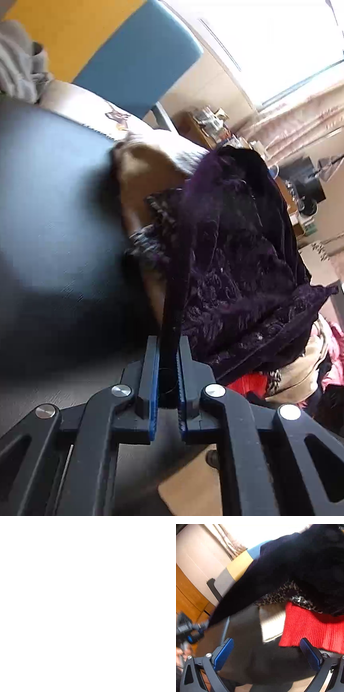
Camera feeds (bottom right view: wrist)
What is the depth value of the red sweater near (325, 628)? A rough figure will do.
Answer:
11 centimeters
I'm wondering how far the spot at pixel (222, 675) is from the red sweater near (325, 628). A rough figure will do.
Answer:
33 centimeters
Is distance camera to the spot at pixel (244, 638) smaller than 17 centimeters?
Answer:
No
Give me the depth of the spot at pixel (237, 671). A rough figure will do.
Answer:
16 centimeters
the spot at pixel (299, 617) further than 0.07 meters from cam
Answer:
Yes
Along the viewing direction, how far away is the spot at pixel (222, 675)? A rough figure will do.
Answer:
18 centimeters
